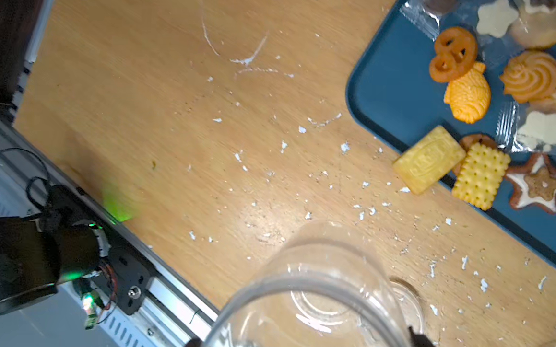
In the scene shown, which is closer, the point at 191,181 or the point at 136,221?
the point at 191,181

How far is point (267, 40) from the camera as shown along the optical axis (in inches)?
13.94

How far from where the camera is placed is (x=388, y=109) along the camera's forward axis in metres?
0.31

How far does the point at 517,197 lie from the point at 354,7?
0.22m

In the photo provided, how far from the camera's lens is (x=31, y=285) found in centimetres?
33.5

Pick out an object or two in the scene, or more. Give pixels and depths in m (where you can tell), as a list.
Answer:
- clear jar [298, 323]
- cookies [478, 99]: 0.262 m

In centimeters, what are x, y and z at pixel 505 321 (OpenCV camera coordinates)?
(20.5, 12.4, 27.7)

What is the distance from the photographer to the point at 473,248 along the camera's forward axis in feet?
0.93

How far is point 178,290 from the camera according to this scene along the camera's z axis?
415mm

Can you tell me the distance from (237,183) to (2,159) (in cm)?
40.2

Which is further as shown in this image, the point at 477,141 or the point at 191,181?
the point at 191,181

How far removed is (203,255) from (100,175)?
0.603 ft

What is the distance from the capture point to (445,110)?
0.29 meters

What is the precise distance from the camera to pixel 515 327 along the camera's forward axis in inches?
10.77

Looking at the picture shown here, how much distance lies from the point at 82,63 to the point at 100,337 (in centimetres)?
35.1

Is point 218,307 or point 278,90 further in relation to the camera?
point 218,307

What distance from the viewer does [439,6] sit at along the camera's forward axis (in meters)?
0.28

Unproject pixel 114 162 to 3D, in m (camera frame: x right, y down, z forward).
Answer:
(-0.216, -0.015, 0.446)
